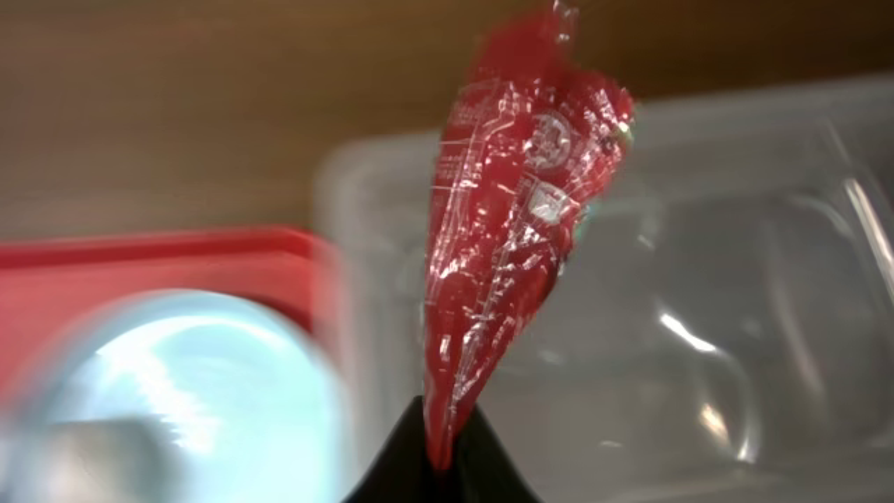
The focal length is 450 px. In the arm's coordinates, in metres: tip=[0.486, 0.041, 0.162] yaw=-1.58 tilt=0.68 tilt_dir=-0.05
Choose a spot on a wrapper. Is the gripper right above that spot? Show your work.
Wrapper: pixel (510, 146)
Going straight down, the gripper lands at: (441, 416)
Offset right in the picture ≈ 0.013 m
Offset up in the picture ≈ 0.052 m
Picture right, in the arm's axes = (cos(yaw), sin(yaw)) = (cos(-1.58), sin(-1.58)) = (-0.009, -1.000)
Picture up, in the arm's axes = (-sin(yaw), cos(yaw)) = (1.000, -0.009)
Move = offset right × picture right + offset up × picture up = 0.013 × (-0.009, -1.000) + 0.052 × (1.000, -0.009) = (0.052, -0.013) m
Goal = tip + move = (0.486, 0.041) + (0.052, -0.013) = (0.538, 0.028) m
Length of the move = √(0.052² + (-0.013)²) = 0.054 m
Lined up (within 0.02 m)? 0.054 ≥ 0.02, so no
